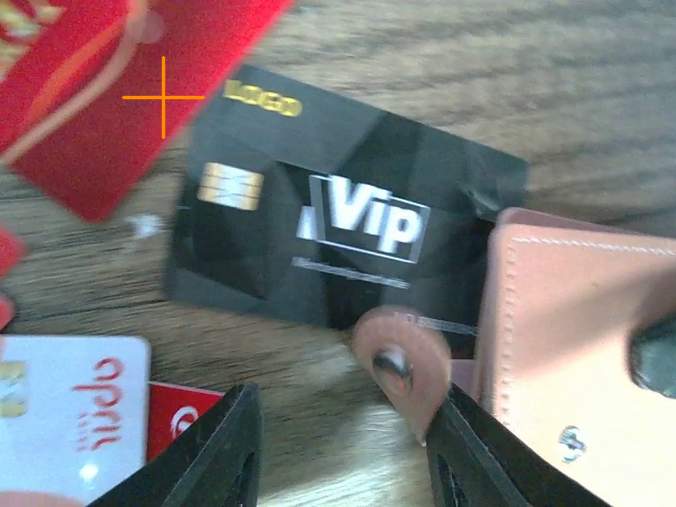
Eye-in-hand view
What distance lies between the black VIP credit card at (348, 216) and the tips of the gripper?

approximately 4.4 cm

